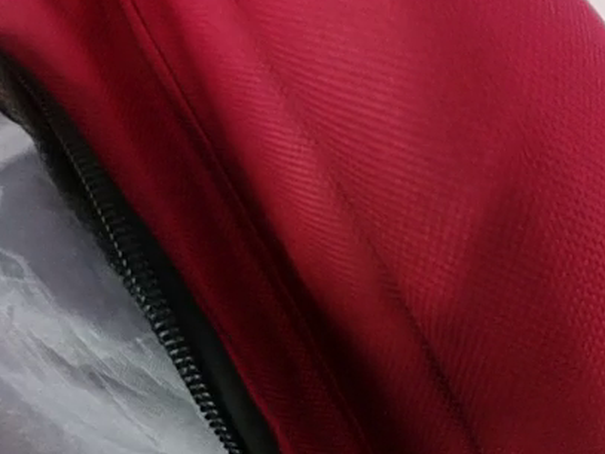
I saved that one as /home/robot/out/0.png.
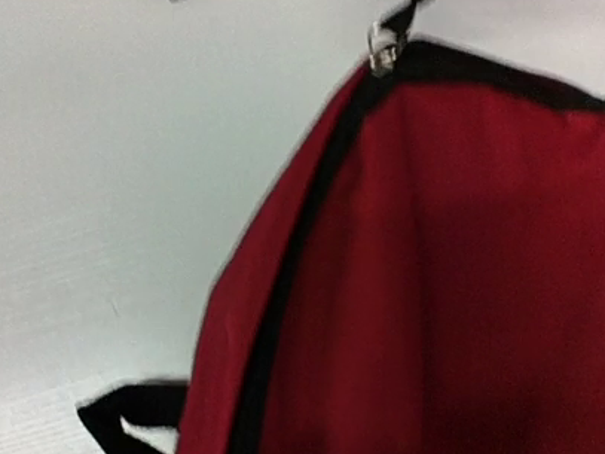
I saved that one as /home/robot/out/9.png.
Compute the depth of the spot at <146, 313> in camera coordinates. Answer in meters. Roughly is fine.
0.25 m
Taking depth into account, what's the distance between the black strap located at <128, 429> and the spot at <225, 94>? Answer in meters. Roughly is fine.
0.19 m
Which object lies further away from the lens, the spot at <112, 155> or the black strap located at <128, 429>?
The spot at <112, 155>
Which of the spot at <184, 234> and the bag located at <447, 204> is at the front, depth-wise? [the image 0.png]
The bag located at <447, 204>
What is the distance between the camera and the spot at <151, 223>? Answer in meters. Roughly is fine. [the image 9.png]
0.27 m
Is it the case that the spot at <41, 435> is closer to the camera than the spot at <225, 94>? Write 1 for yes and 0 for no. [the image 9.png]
1
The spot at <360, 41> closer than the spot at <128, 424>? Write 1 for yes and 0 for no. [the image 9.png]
0
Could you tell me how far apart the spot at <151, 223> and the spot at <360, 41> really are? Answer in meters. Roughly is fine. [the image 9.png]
0.17 m
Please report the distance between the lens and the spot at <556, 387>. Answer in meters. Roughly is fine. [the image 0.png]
0.06 m
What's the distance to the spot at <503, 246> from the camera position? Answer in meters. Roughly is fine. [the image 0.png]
0.07 m
